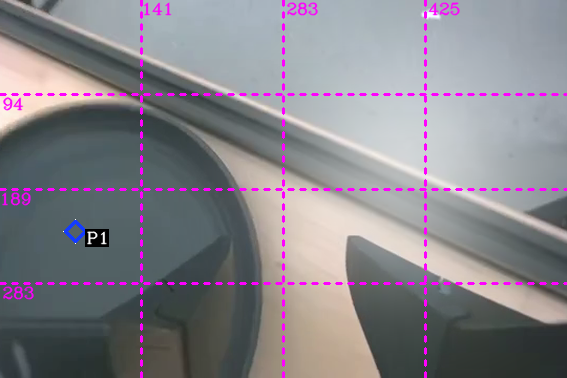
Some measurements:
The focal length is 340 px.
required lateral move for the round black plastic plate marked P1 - Left.
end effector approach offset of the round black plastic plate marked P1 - 7.8 centimetres.
